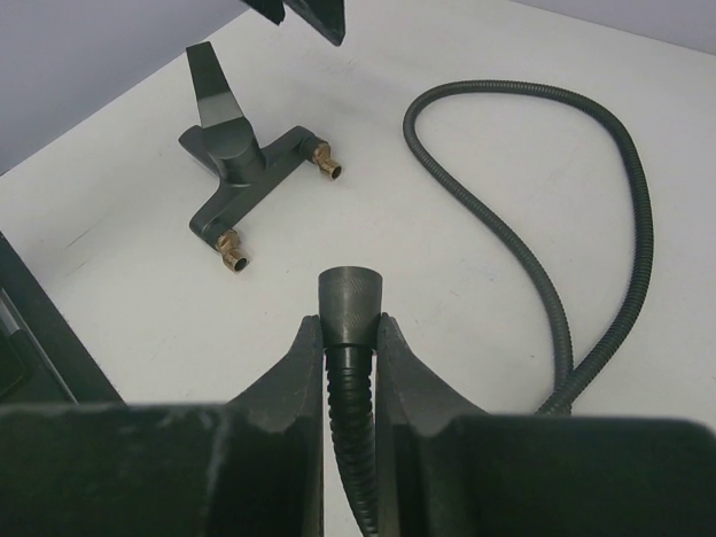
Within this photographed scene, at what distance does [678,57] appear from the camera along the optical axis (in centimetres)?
51.5

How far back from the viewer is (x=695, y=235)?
390mm

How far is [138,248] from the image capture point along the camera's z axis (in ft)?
1.616

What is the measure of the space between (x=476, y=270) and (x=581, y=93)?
0.887 feet

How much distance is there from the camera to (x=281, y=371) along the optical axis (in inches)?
3.80

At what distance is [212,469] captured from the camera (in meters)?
0.035

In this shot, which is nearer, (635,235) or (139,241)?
(635,235)

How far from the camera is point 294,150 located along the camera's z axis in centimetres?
49.7

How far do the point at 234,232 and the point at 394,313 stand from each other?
186mm

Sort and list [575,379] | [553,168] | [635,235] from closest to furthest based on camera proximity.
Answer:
[575,379], [635,235], [553,168]

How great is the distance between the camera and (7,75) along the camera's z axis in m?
0.628

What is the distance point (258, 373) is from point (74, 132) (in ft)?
1.620

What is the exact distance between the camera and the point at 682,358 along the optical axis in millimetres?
336

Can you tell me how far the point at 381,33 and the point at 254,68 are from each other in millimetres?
190

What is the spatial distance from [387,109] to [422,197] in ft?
0.499

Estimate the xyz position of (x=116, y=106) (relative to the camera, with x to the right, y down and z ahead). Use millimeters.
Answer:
(-354, -238, 654)

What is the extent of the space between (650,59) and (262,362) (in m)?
0.555

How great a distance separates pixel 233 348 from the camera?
0.406m

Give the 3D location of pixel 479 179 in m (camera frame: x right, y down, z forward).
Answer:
(0.126, -0.092, 0.465)

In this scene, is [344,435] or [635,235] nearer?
[344,435]

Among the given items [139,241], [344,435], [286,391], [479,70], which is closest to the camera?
[286,391]

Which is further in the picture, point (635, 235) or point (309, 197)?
point (309, 197)

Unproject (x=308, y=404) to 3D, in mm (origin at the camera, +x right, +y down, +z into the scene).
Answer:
(-9, 24, 80)
